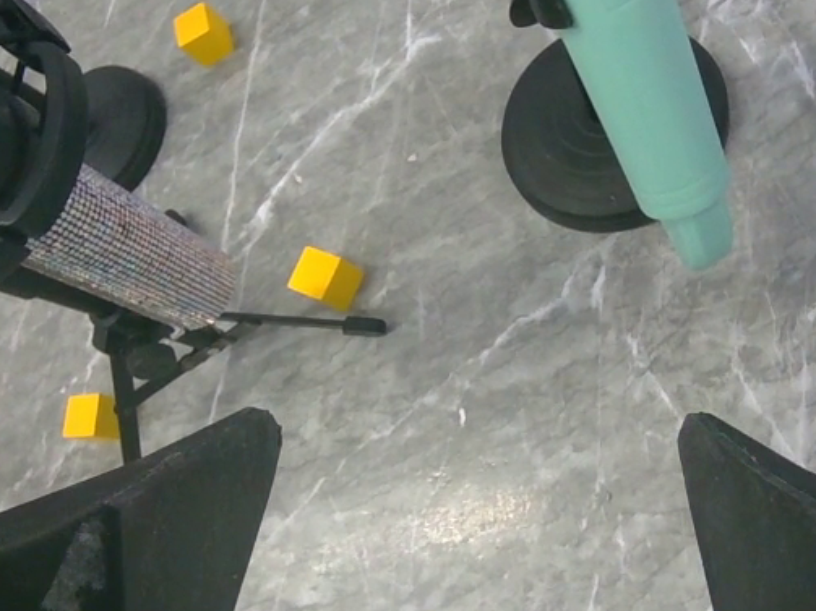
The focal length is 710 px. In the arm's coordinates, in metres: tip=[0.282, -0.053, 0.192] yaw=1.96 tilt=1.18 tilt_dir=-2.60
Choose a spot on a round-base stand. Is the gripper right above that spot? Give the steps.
Round-base stand: at (566, 175)
Spot straight below the gripper: (633, 484)
Offset right in the picture ≈ -0.021 m
Offset up in the picture ≈ 0.149 m
Picture right, in the arm's axes = (cos(yaw), sin(yaw)) = (cos(1.96), sin(1.96)) = (-0.379, 0.925)
Picture up, in the arm's axes = (-sin(yaw), cos(yaw)) = (-0.925, -0.379)
Move = offset right × picture right + offset up × picture up = -0.021 × (-0.379, 0.925) + 0.149 × (-0.925, -0.379) = (-0.130, -0.076) m
New position = tip + move = (0.282, -0.053) + (-0.130, -0.076) = (0.152, -0.129) m
Distance to move = √((-0.130)² + (-0.076)²) = 0.151 m
Lined up (within 0.02 m)? 0.151 ≥ 0.02, so no
